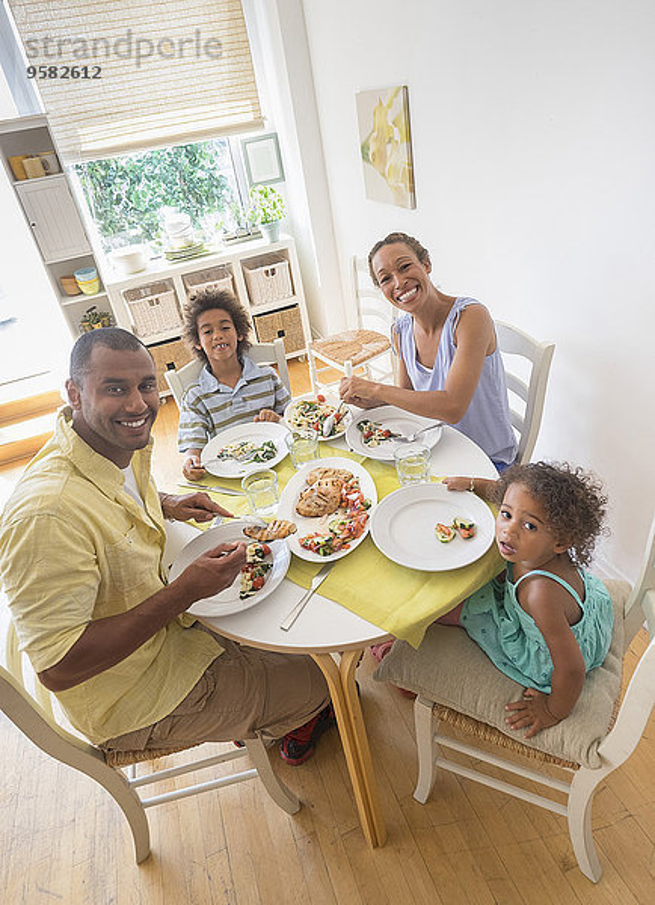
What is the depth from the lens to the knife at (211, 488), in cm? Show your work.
Edges: (179, 484), (243, 494)
Actual size across the line of sight ≈ 17.9 cm
Apparent size = sqrt((243 - 179)^2 + (494 - 484)^2) = 65 px
Focal length ≈ 590 px
Depth = focal length * actual size / apparent size = 590 * 17.9 / 65 = 162.5 cm
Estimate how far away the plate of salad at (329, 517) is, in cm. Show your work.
Edges: (328, 457), (328, 562)
Actual size across the line of sight ≈ 25.8 cm
Apparent size = 562 - 457 = 105 px
Depth = focal length * actual size / apparent size = 590 * 25.8 / 105 = 145.0 cm
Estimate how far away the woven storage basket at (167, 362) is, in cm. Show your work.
Edges: (156, 343), (167, 390)
Actual size across the line of sight ≈ 32.1 cm
Apparent size = sqrt((167 - 156)^2 + (390 - 343)^2) = 48 px
Depth = focal length * actual size / apparent size = 590 * 32.1 / 48 = 394.6 cm
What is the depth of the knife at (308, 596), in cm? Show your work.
Edges: (330, 563), (282, 631)
Actual size across the line of sight ≈ 17.3 cm
Apparent size = sqrt((330 - 282)^2 + (631 - 563)^2) = 83 px
Depth = focal length * actual size / apparent size = 590 * 17.3 / 83 = 123.0 cm
